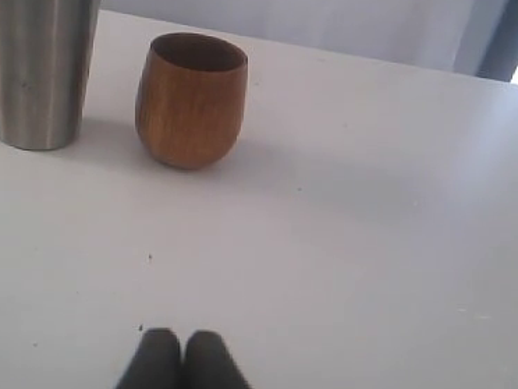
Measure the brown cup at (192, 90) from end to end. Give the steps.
Physical size ≈ 10.0 cm
Endpoints: (178, 166), (204, 35)
Size in the image = √((204 - 178)² + (166 - 35)²) = 134 px
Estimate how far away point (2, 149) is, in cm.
48.7
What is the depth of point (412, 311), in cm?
40.0
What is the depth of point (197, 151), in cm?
47.2
